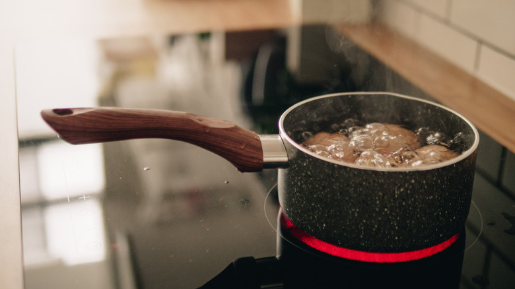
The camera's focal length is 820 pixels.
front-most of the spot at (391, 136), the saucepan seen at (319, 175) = The saucepan seen at (319, 175)
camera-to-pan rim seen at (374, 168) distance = 0.612 m
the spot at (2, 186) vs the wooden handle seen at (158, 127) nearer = The wooden handle seen at (158, 127)
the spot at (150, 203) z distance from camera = 0.754 m
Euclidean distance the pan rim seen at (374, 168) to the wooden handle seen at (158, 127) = 0.174 m
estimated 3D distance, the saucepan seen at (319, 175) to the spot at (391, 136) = 0.135 m
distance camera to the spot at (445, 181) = 0.622 m
